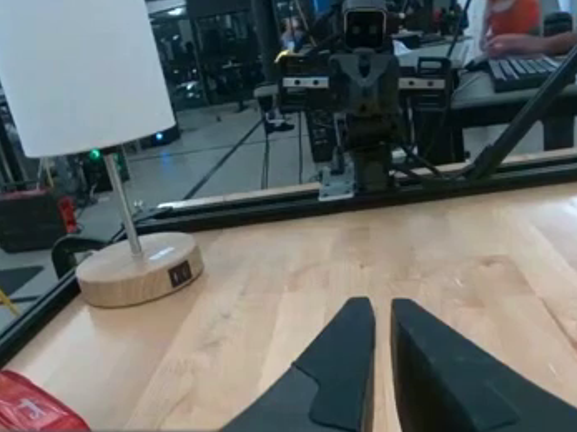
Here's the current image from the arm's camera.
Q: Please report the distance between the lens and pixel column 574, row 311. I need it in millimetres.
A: 414 mm.
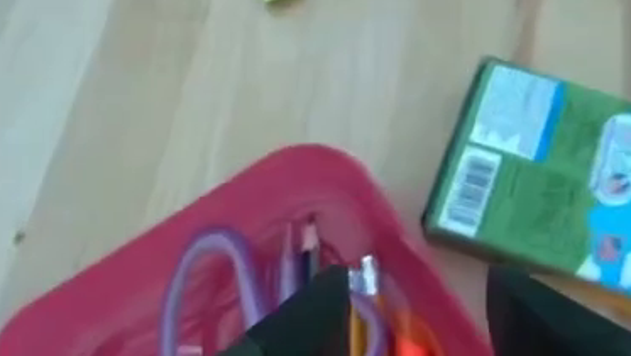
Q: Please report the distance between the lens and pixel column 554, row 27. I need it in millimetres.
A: 234 mm.
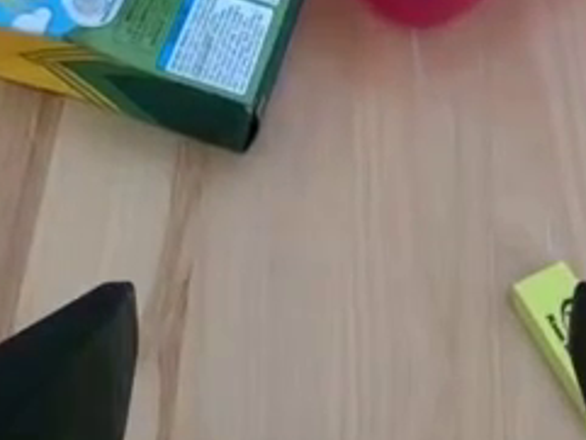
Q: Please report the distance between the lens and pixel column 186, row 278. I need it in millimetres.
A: 231 mm.
